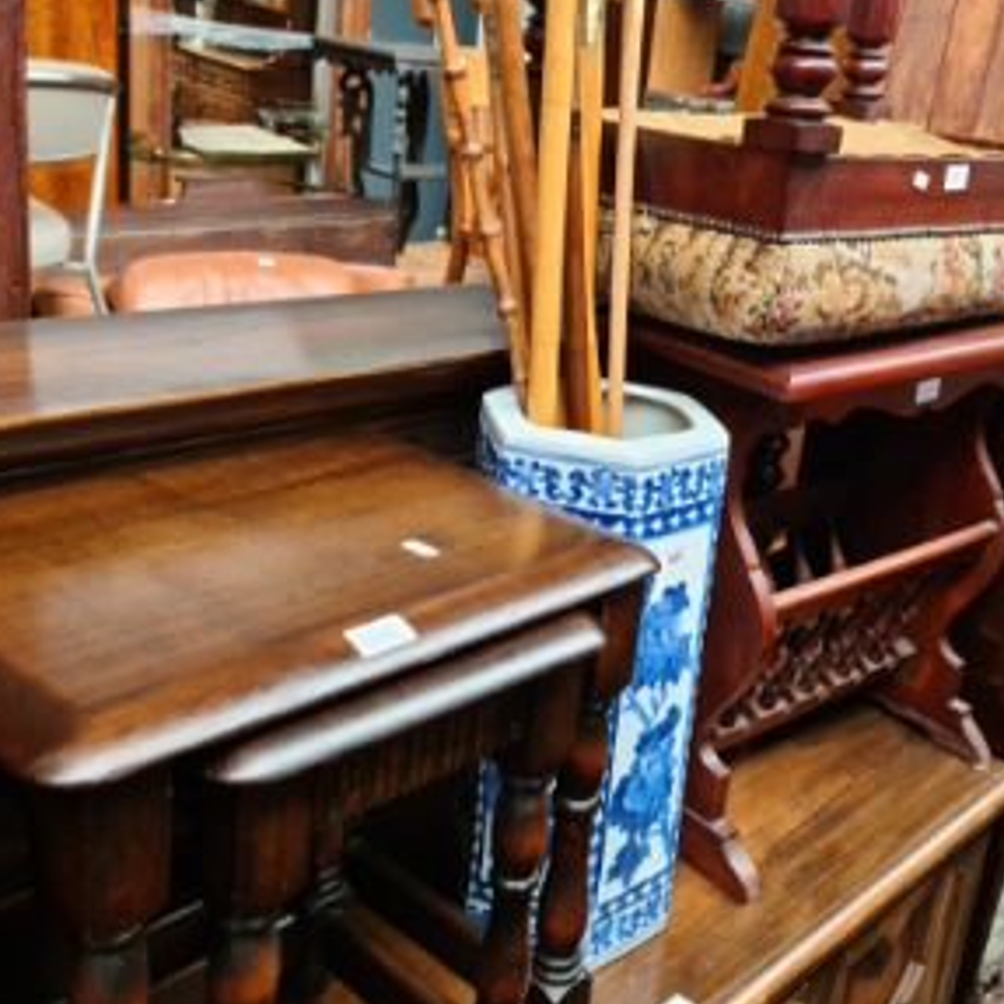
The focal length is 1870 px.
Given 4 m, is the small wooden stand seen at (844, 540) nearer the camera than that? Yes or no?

yes

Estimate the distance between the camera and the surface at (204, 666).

1.04 m

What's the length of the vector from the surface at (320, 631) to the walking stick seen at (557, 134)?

0.41 m

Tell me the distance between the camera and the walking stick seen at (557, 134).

1.29 m

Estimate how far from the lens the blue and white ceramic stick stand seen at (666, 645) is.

1.40 m

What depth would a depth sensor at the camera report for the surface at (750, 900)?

1.57 m

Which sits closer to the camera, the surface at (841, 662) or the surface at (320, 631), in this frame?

the surface at (320, 631)

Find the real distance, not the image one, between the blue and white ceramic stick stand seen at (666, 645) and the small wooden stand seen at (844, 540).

0.49 m

